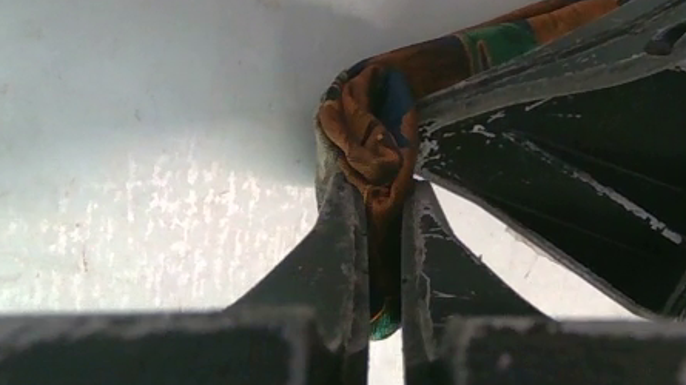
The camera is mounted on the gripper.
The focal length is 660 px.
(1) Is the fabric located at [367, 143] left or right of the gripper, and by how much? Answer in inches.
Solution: Left by 0.2 in.
